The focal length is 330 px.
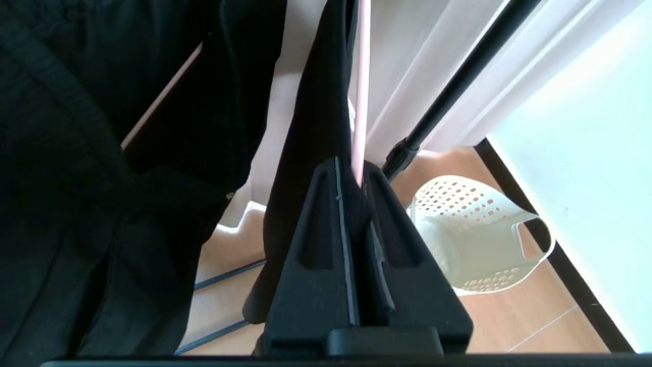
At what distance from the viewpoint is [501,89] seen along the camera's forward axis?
1.098 metres

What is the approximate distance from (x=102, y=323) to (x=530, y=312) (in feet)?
4.870

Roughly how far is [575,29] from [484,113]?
38.7 centimetres

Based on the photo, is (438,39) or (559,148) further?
(559,148)

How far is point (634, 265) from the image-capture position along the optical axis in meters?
1.093

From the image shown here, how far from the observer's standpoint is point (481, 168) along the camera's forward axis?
150.8 cm

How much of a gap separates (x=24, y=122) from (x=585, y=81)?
1.390 metres

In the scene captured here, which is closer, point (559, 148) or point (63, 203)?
point (63, 203)

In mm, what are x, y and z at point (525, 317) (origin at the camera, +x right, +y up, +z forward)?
(768, -512, 1246)

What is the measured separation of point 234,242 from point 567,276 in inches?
51.88

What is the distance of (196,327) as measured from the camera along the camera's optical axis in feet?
3.400

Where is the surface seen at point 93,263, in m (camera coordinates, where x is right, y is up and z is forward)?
(-0.115, -0.040, 0.163)

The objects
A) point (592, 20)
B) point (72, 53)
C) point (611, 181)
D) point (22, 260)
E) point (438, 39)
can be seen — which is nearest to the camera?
point (22, 260)

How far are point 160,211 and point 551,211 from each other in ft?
4.949

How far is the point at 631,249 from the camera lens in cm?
108.6

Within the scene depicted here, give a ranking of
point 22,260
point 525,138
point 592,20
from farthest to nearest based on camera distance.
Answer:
point 525,138 → point 592,20 → point 22,260

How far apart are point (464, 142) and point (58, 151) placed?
1523mm

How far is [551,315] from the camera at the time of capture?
1270 mm

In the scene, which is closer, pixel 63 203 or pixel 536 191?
pixel 63 203

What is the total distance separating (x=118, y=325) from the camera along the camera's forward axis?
0.174 metres

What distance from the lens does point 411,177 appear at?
1.410 metres

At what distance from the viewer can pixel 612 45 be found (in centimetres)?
97.8

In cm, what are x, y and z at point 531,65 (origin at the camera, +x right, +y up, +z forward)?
(64.4, 36.5, 101.7)
